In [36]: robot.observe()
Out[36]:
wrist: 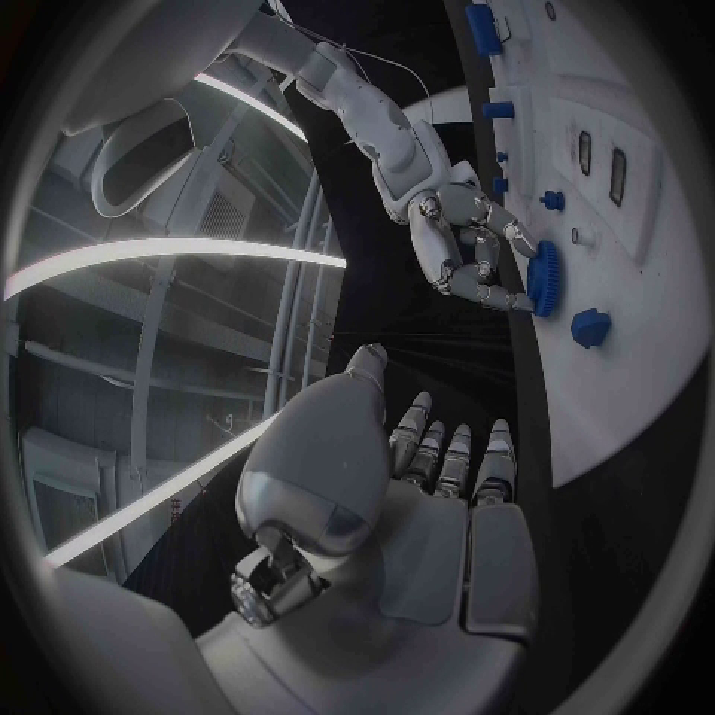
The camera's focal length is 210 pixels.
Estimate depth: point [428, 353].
1.04 m.
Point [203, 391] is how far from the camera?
1.69 m.
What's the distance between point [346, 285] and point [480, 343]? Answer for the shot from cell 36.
1.06 m.
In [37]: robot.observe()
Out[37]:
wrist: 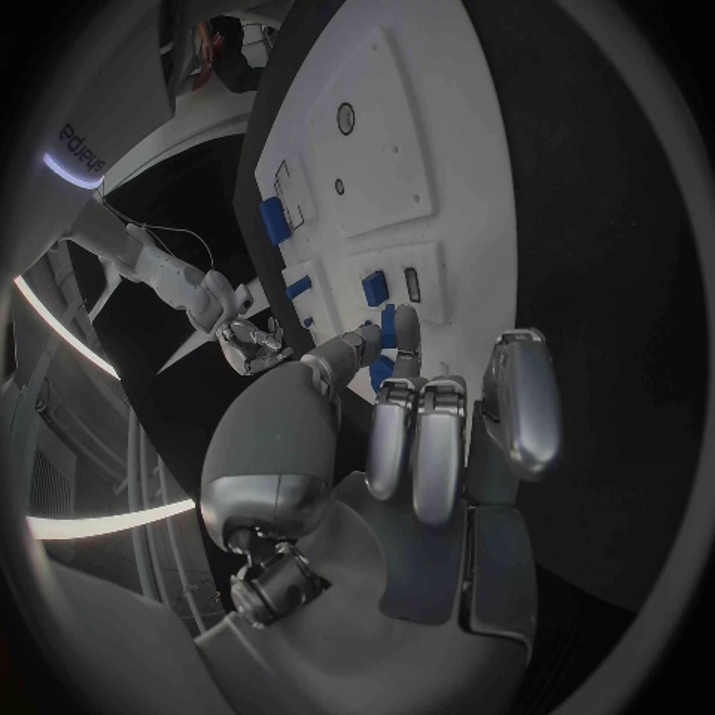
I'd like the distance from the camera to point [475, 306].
0.12 m.
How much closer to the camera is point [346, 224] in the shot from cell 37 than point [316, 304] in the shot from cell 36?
2.50 m.
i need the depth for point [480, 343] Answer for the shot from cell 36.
0.92 m.
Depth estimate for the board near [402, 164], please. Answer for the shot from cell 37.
0.10 m.
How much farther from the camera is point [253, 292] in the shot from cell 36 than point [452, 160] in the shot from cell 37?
2.05 m.
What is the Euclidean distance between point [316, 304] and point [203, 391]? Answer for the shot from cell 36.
1.66 m.
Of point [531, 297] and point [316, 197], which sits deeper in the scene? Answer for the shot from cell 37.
Point [316, 197].
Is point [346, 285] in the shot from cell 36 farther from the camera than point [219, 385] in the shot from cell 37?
Yep.
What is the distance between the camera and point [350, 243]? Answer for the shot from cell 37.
0.19 m.
